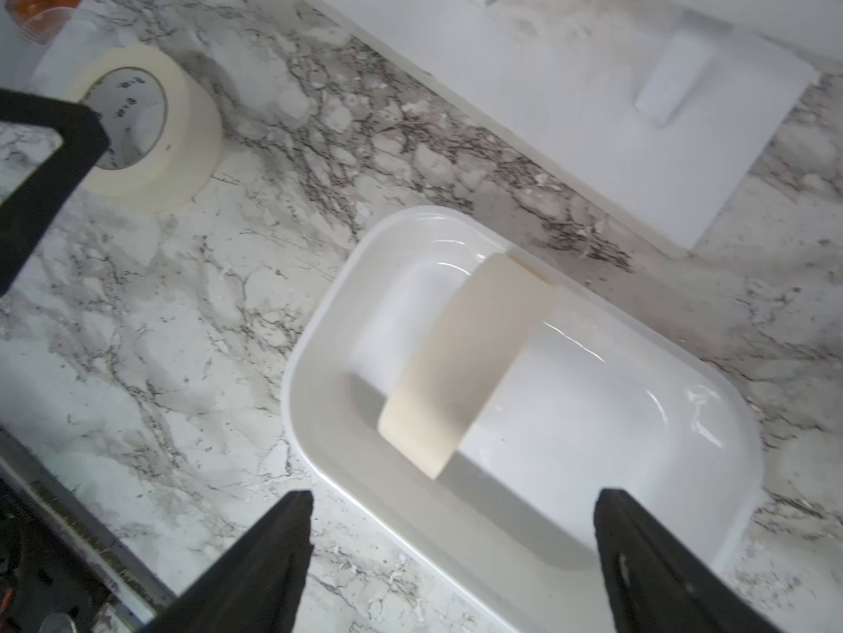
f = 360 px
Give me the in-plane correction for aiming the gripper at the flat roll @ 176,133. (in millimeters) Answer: left: 205, then up: 80
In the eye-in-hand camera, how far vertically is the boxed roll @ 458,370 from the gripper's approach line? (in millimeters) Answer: up: 2
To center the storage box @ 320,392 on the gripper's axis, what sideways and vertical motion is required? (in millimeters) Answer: left: 89, then down: 63
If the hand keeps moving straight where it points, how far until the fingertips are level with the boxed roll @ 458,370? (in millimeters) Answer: 60
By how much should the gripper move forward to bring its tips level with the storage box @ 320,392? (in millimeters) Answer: 128
